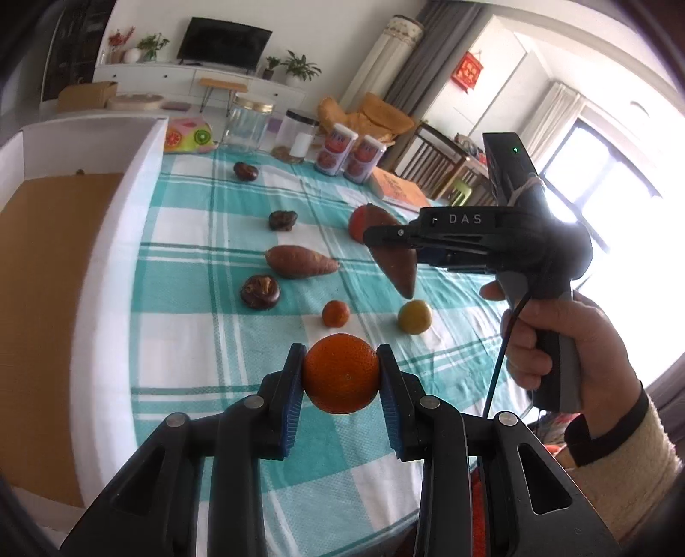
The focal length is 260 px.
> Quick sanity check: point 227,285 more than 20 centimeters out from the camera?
yep
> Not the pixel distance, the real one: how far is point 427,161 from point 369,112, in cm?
72.7 centimeters
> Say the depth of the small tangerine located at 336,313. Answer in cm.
29.5 centimeters
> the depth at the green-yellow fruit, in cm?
33.8 centimeters
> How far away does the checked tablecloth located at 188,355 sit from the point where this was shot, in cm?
20.5 centimeters
